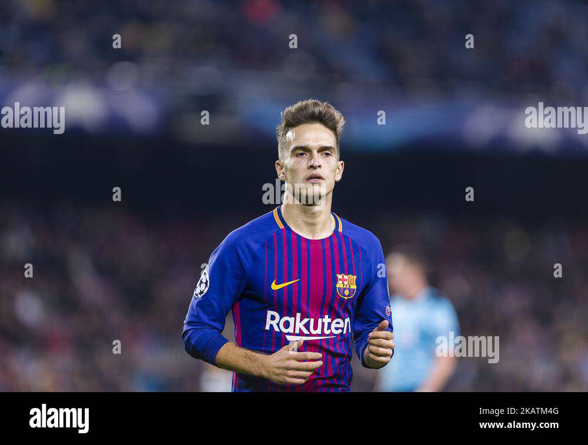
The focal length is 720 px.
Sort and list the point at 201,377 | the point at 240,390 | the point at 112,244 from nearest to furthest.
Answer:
the point at 240,390 < the point at 201,377 < the point at 112,244

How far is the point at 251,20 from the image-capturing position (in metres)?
12.8

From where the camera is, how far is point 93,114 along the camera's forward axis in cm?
1108

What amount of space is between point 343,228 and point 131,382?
23.4 feet

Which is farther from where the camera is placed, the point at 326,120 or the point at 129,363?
the point at 129,363

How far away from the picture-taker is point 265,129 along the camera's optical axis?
1170 cm

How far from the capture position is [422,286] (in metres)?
6.53

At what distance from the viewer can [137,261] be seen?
12.0 meters

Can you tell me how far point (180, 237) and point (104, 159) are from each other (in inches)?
76.1

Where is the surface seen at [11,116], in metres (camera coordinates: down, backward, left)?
(-1.55, -10.58, 4.12)

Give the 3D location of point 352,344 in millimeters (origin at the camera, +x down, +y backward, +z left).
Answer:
(605, -3600, -291)

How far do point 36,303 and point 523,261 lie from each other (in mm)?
8713

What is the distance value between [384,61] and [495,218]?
3.72 metres

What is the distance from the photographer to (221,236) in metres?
13.0

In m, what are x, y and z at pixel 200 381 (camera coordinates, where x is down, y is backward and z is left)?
(2.18, -9.91, 1.27)

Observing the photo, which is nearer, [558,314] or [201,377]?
[201,377]

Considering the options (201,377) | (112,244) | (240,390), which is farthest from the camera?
(112,244)

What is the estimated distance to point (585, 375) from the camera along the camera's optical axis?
11148mm

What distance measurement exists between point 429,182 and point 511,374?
3.73 metres

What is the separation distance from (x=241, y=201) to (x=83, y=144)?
116 inches

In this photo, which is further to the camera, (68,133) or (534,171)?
(534,171)

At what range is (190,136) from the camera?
38.2 feet

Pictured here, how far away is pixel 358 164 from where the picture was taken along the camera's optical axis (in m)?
12.9
